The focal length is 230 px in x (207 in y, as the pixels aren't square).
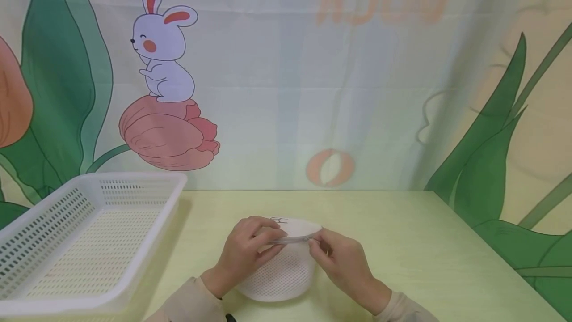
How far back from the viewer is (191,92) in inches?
20.59

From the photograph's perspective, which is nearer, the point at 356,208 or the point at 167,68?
the point at 167,68

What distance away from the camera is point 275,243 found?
0.374m

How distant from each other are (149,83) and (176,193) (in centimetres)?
27.8

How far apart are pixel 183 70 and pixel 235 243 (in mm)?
412

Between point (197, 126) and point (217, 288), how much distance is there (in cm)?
40.2

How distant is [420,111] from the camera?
0.586 metres

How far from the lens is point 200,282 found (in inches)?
13.38

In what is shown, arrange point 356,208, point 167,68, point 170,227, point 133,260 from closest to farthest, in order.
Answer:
point 133,260, point 167,68, point 170,227, point 356,208

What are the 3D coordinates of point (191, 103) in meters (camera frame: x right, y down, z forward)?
(-0.221, -0.151, 0.540)

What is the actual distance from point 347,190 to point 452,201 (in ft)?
0.945

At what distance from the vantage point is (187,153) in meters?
0.619

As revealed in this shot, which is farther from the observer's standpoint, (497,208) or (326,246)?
(497,208)

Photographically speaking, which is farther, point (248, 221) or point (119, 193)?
point (119, 193)

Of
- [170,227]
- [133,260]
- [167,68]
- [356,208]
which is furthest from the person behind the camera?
[356,208]

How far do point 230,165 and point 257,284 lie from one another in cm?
34.9

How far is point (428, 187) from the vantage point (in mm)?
735

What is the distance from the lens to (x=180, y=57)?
0.482 metres

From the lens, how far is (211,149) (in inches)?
24.06

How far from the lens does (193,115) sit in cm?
55.7

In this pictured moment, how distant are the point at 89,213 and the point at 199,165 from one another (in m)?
0.283

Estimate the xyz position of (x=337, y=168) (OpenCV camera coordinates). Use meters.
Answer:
(0.151, 0.022, 0.680)

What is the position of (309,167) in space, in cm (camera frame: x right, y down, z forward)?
(6.9, 2.0, 66.7)
